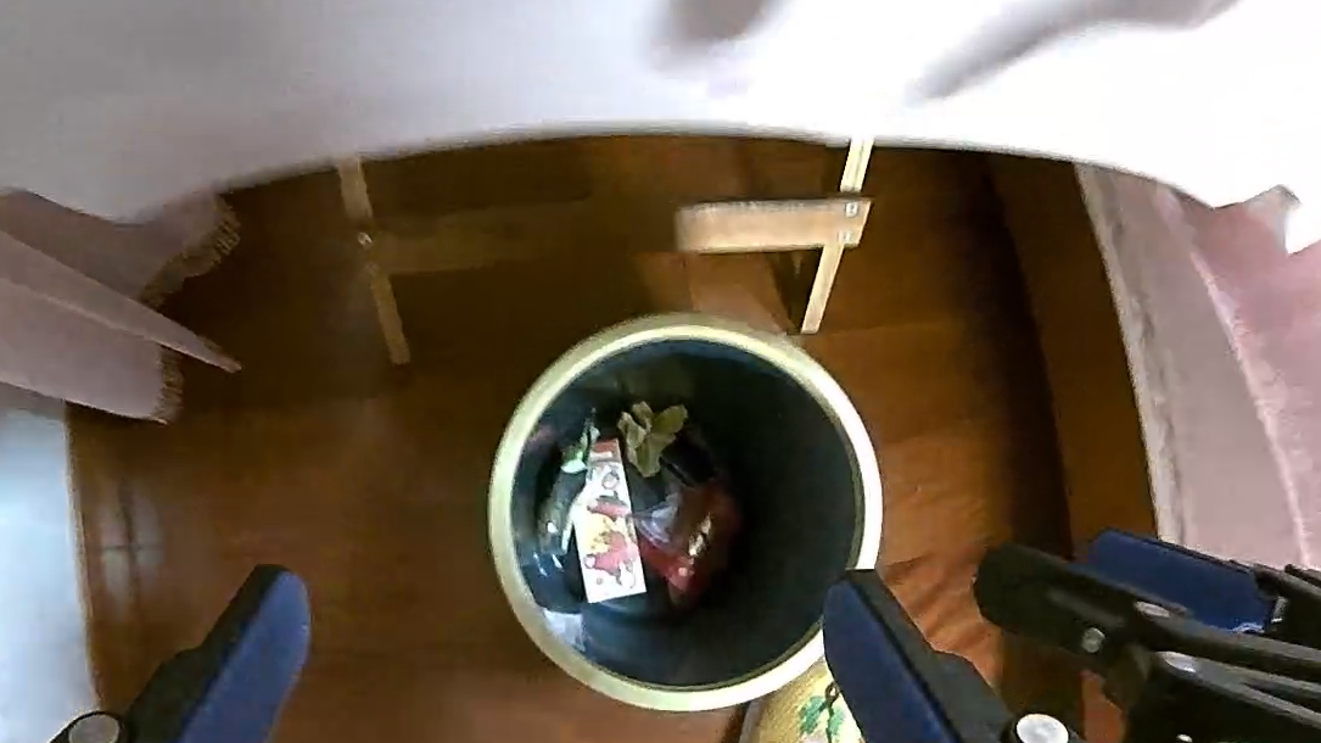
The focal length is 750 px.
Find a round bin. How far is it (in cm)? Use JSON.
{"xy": [787, 433], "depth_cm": 51.2}
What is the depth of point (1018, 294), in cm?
70.0
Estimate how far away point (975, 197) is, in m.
0.721
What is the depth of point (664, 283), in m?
0.692
